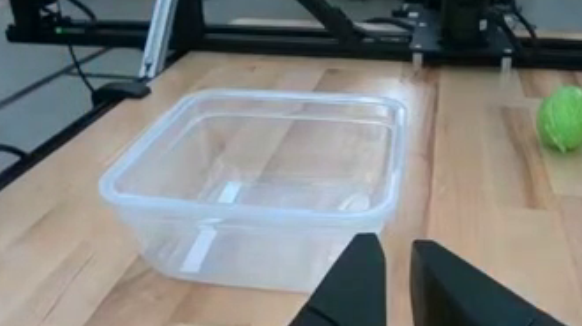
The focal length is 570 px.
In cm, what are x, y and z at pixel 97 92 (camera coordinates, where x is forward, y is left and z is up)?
(64.5, 20.9, 7.7)

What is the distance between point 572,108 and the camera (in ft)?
1.56

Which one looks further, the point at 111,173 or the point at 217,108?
the point at 217,108

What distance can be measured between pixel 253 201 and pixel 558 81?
0.41 meters

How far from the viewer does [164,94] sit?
2.152ft

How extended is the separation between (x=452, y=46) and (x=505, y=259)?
15.93 inches

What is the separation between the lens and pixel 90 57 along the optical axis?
0.85m

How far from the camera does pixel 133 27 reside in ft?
2.71

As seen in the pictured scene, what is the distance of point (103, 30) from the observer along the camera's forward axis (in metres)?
0.83

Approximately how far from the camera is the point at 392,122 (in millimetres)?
421

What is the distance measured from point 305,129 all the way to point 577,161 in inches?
9.28

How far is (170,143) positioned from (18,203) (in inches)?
5.73

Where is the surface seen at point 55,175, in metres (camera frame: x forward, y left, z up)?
(0.493, 0.195, -0.010)

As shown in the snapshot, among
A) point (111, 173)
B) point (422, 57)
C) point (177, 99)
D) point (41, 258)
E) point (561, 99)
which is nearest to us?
point (111, 173)

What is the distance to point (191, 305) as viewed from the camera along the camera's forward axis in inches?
13.36

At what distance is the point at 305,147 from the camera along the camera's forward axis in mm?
453

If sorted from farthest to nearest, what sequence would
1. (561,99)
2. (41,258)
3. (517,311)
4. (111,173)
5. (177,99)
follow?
(177,99), (561,99), (41,258), (111,173), (517,311)

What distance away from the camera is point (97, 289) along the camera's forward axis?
358 mm

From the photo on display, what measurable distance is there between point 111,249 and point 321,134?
0.17m

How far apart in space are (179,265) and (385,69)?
438 mm

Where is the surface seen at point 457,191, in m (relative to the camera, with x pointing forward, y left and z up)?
(0.439, -0.130, -0.022)

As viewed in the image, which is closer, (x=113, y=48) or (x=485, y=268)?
(x=485, y=268)

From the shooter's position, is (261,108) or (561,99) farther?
(561,99)
